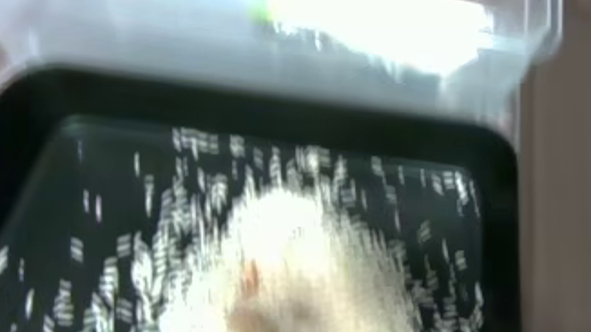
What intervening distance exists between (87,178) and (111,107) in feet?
0.137

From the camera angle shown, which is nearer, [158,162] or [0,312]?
[0,312]

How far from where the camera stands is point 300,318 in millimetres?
291

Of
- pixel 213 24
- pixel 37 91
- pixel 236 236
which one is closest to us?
pixel 213 24

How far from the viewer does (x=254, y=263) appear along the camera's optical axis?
31.0cm

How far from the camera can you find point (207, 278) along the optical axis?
0.308 metres

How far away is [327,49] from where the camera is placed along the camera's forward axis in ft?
0.963

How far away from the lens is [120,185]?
1.121ft

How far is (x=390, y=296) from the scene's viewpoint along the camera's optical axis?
29.8 cm

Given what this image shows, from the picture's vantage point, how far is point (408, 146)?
33.5cm

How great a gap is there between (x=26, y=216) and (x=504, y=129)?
0.271 meters

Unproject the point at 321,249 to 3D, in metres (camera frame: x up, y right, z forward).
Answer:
(-0.044, 0.015, 0.313)

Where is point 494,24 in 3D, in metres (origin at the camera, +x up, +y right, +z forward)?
(0.099, 0.138, 0.395)

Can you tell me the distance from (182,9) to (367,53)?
8.9cm

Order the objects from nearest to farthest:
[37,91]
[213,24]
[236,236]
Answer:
[213,24] → [236,236] → [37,91]

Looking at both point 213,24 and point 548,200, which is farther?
point 548,200

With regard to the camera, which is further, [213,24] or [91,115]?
[91,115]

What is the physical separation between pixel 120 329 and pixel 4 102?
0.131 m

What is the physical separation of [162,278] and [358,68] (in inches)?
5.65

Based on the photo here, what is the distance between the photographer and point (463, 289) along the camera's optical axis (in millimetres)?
300

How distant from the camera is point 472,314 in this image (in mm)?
292

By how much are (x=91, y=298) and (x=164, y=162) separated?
83 millimetres

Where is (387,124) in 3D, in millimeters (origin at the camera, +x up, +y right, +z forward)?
(23, 52, 327)
